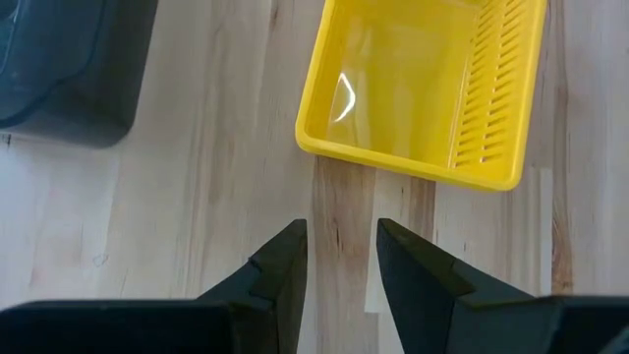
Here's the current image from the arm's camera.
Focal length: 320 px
- the yellow basket near <423, 88> z-depth: 23.1 centimeters
- lens-to-point at <428, 155> distance: 22.5 centimeters
- the point at <337, 261> distance from lens: 21.7 centimeters
